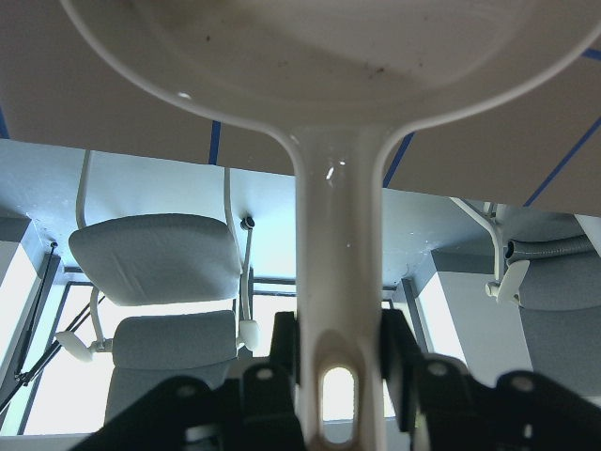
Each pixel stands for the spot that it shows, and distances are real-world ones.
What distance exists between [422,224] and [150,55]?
1.816m

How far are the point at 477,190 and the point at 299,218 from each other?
0.557 metres

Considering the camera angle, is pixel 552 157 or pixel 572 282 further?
pixel 572 282

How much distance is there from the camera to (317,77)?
0.193m

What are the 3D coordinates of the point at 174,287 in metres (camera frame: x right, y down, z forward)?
(-0.432, 0.203, 1.421)

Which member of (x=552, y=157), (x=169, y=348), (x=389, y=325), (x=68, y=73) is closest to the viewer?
(x=389, y=325)

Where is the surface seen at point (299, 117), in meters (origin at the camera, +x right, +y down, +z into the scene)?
(-0.003, -0.041, 0.170)

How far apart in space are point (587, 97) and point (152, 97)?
51.9 cm

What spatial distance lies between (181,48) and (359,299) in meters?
0.128

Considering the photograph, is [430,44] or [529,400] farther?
[430,44]

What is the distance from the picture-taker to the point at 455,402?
9.3 centimetres

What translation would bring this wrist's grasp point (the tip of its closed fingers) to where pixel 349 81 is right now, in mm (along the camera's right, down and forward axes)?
(7, -101, 34)

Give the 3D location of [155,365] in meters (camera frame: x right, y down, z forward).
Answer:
(-0.498, 0.464, 1.435)

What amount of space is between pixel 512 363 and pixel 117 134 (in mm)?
1795

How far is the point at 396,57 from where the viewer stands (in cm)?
19.2

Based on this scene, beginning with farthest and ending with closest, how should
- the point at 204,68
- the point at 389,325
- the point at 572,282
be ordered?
the point at 572,282
the point at 204,68
the point at 389,325

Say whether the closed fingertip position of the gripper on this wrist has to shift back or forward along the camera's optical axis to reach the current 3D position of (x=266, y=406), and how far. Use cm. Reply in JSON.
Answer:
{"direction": "back", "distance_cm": 6.9}

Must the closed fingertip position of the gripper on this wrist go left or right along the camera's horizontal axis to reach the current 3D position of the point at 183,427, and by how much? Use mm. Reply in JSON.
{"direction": "left", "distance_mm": 39}

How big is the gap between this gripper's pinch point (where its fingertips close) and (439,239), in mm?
1937

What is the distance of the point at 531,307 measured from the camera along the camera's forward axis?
1.331 meters

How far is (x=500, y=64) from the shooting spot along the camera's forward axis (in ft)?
0.607

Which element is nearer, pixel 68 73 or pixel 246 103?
pixel 246 103

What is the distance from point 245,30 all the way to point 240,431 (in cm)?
16.3

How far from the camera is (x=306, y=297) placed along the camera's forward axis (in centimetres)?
14.7

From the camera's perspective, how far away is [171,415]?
0.306ft

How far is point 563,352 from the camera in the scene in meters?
1.274

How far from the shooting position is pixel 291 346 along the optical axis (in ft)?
0.413
